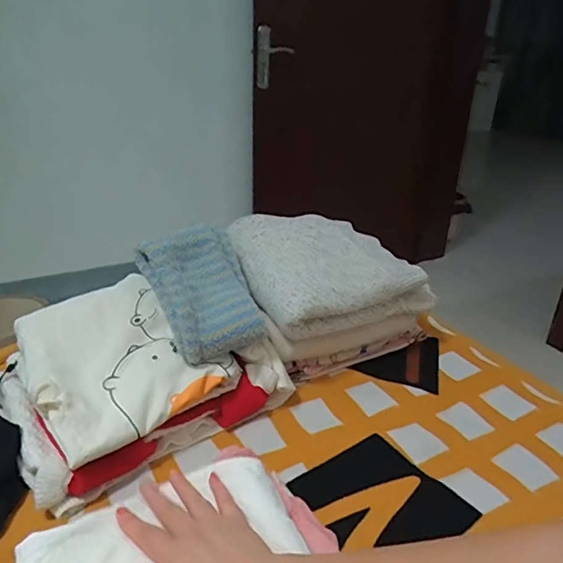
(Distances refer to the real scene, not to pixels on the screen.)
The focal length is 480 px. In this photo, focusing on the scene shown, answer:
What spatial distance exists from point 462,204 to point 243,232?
2216 millimetres

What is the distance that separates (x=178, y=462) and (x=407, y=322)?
46.1 cm

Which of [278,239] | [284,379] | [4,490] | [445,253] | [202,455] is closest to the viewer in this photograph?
[4,490]

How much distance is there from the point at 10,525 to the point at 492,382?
744 millimetres

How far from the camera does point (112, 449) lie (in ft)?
1.930

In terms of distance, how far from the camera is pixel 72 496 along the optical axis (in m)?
0.585

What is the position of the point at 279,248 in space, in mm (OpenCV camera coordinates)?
(-4, -55, 806)

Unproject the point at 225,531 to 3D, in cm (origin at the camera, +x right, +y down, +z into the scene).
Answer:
(-4.5, 19.9, 38.7)

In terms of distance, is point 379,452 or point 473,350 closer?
point 379,452

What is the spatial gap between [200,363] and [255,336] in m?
0.087

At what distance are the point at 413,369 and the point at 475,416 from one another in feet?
0.435

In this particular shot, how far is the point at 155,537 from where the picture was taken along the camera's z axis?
1.268 ft

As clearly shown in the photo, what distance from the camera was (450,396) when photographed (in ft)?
2.638

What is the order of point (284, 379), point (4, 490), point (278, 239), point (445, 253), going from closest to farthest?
point (4, 490), point (284, 379), point (278, 239), point (445, 253)

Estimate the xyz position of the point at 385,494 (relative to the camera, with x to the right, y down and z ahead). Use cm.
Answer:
(13.2, 27.1, 61.6)

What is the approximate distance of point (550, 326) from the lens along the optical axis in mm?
2175

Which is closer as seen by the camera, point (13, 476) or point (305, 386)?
point (13, 476)

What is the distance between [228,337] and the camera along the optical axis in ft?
2.234

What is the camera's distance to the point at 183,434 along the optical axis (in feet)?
2.279

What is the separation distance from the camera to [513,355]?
184.5 cm

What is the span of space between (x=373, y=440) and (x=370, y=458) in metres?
0.036

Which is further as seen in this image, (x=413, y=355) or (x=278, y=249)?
(x=413, y=355)

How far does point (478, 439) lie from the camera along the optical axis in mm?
719
